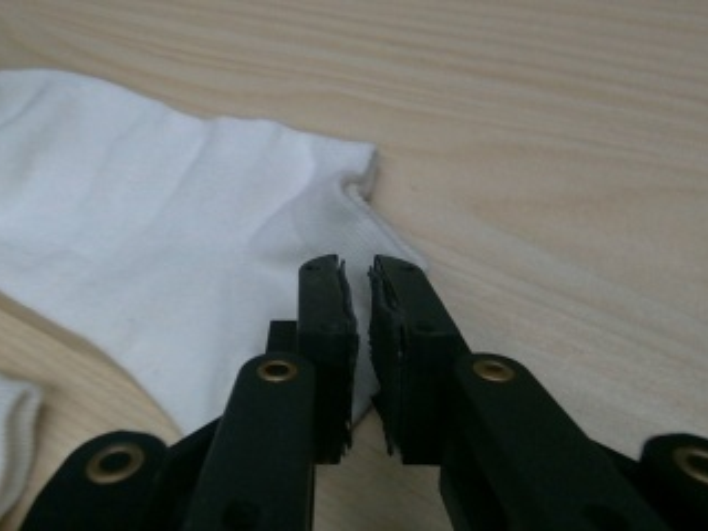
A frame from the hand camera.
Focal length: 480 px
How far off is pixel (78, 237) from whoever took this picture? 5.3 inches
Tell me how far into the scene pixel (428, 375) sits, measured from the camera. 2.9 inches
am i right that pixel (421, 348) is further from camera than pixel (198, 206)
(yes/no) no
